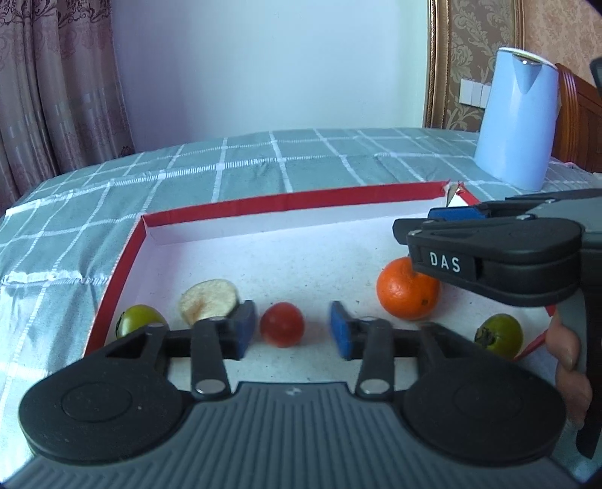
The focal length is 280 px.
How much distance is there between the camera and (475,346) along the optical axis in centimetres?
7.0

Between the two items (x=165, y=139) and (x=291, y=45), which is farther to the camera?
(x=165, y=139)

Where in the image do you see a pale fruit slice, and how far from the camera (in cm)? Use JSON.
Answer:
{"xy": [209, 301], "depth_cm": 15.1}

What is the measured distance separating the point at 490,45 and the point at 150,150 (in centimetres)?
146.8

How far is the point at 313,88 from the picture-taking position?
3.048 feet

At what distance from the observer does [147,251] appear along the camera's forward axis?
233 mm

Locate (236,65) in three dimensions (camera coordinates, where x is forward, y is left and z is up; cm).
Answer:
(89.4, 21.0, 64.8)

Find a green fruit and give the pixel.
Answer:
[139,319]

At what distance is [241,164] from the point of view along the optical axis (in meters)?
0.40

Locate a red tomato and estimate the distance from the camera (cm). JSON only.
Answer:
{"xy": [282, 329], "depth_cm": 15.2}

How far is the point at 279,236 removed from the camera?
0.837 ft

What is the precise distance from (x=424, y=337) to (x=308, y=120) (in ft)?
3.42

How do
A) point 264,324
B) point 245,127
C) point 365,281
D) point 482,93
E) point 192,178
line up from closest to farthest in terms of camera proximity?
point 264,324, point 365,281, point 192,178, point 482,93, point 245,127

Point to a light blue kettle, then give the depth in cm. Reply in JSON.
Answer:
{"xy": [515, 120], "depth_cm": 31.6}

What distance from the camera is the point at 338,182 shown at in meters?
0.35

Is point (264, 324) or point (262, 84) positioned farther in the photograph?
point (262, 84)

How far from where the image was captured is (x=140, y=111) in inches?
39.92

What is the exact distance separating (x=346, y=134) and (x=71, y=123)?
3.014 feet

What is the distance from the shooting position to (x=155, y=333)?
0.08 metres

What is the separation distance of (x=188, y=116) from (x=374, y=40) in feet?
2.58

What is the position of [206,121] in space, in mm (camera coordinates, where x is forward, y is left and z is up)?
(1039, 352, 477)
